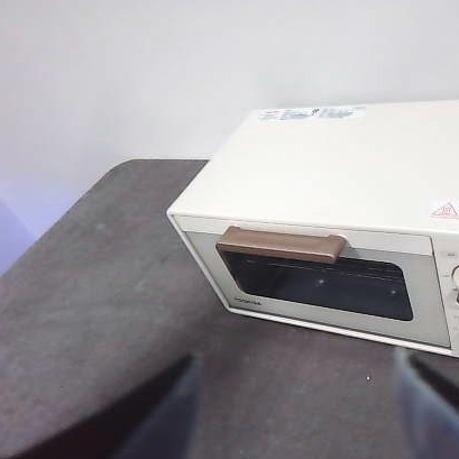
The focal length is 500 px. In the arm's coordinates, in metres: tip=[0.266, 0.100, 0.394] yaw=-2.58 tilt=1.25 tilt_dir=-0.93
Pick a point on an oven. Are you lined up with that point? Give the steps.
Oven: pixel (378, 219)
Going straight down, the gripper lands: below the picture
Offset right in the picture ≈ 0.032 m
Offset up in the picture ≈ 0.280 m
Picture right, in the arm's axes = (cos(yaw), sin(yaw)) = (cos(-2.58), sin(-2.58)) = (-0.846, -0.533)
Picture up, in the arm's axes = (-sin(yaw), cos(yaw)) = (0.533, -0.846)
Move = offset right × picture right + offset up × picture up = 0.032 × (-0.846, -0.533) + 0.280 × (0.533, -0.846) = (0.122, -0.254) m
New position = tip + move = (0.266, 0.100) + (0.122, -0.254) = (0.388, -0.154) m
Length of the move = √(0.122² + (-0.254)²) = 0.282 m
Lined up (within 0.02 m)? 0.282 ≥ 0.02, so no
